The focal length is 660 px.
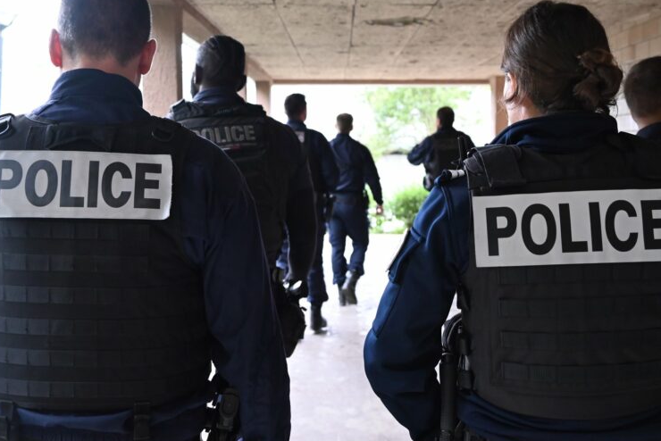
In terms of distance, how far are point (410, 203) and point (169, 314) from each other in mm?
14337

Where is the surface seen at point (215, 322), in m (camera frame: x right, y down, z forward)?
(-0.26, 0.23, 1.49)

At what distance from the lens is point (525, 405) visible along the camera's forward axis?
138 cm

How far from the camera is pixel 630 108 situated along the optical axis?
7.73 feet

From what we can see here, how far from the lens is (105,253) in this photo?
4.54ft

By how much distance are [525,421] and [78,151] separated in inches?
43.3

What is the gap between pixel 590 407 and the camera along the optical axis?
136 cm

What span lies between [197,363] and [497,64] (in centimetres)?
847

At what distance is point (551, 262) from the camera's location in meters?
1.37

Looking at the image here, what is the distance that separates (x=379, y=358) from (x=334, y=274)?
5034 mm

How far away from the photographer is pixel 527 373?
1.37m

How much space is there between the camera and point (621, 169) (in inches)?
55.2

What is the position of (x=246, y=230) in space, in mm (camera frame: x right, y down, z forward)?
(-186, 23, 1472)

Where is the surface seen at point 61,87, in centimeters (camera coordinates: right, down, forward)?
(-59, -29, 147)

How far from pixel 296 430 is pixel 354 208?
10.2 feet

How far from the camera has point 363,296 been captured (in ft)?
22.6

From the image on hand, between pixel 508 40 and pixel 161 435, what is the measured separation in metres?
1.16

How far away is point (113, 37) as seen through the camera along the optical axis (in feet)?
4.93
